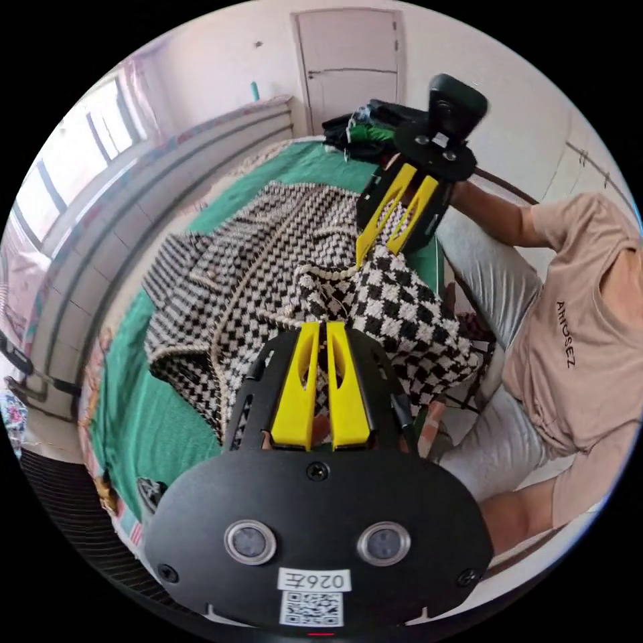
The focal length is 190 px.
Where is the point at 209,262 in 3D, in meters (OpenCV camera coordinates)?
(-0.273, -0.153, 0.382)

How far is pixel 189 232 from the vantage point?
1.369ft

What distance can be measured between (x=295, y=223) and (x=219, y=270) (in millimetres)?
214

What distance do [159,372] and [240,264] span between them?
0.966 feet

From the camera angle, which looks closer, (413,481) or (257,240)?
(413,481)

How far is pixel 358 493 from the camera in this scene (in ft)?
0.132

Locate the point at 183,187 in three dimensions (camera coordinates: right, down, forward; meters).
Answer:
(-1.001, -0.990, 0.881)

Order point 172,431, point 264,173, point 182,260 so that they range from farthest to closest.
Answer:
1. point 264,173
2. point 182,260
3. point 172,431

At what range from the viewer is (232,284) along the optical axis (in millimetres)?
363

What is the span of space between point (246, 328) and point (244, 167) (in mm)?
940

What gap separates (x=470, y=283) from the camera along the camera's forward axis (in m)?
0.370

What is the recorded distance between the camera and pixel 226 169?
114.0 centimetres

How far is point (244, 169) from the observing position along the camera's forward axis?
69.7 cm

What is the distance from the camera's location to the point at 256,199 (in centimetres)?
49.7

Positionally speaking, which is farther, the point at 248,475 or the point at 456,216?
the point at 456,216

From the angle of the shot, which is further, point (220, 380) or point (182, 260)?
point (182, 260)

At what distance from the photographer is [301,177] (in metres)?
0.562

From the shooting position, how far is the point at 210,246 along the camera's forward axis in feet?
1.309

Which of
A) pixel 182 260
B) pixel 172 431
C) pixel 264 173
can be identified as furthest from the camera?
pixel 264 173

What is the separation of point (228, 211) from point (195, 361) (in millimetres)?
494

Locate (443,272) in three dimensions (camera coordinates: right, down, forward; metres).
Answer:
(0.266, -0.124, 0.364)

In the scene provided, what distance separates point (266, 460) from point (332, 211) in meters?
0.519

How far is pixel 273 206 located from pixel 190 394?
20.71 inches
